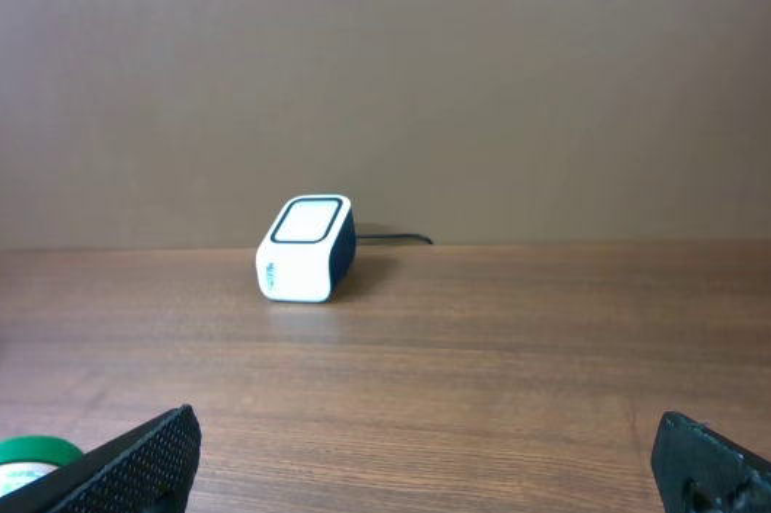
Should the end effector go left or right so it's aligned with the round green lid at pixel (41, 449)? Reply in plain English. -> In the photo, the round green lid at pixel (41, 449) is found to the left of the gripper.
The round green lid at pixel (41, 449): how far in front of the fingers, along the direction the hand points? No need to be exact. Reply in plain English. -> Only counting the approach direction, the round green lid at pixel (41, 449) is forward of the fingertip plane by 13 cm.
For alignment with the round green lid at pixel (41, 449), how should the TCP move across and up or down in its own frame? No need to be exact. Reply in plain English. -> The sideways and vertical offset from the gripper's axis to the round green lid at pixel (41, 449) is 22 cm to the left and 14 cm down.
